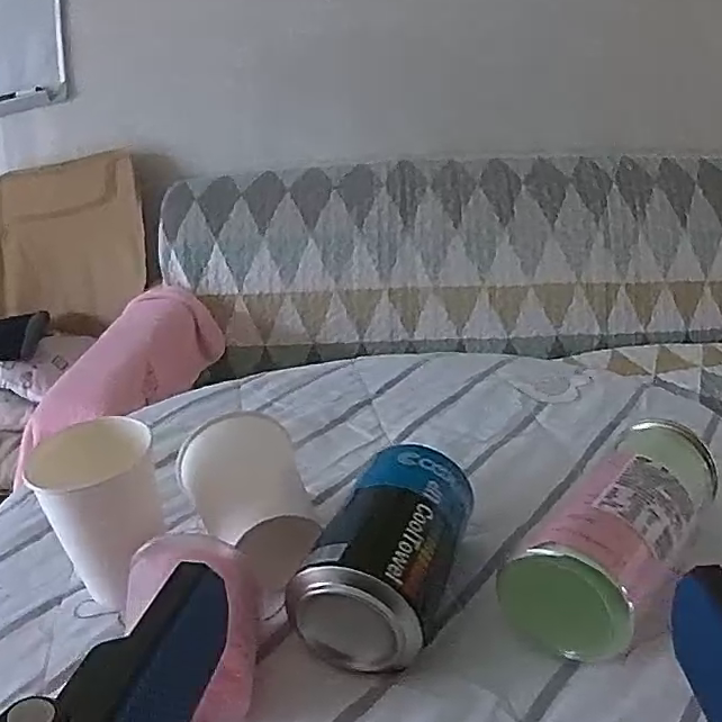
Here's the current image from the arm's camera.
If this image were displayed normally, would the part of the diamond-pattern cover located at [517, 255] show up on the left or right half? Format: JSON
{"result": "right"}
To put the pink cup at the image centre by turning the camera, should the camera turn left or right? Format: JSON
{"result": "left"}
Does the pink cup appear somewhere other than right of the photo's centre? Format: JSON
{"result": "yes"}
